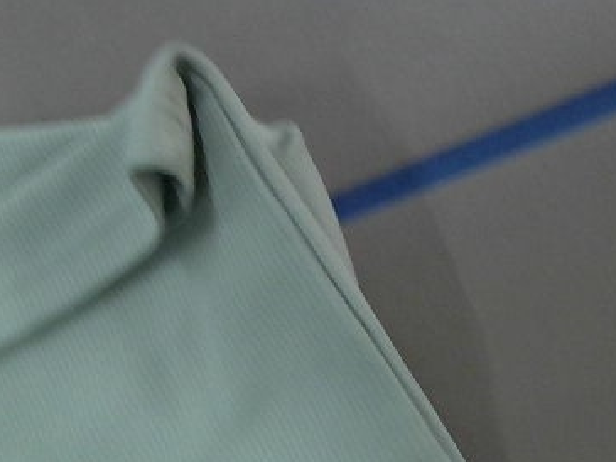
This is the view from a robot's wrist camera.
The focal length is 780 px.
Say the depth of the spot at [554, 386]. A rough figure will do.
~9 in.
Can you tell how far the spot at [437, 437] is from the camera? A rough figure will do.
~9 in.
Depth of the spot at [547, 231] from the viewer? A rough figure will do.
~9 in.
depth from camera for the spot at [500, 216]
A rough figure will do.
~9 in.
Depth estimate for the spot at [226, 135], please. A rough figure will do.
~10 in.
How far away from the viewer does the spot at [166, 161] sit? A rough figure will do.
~10 in.
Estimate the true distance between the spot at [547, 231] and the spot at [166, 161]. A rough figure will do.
~5 in.
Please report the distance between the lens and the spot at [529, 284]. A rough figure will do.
~9 in.
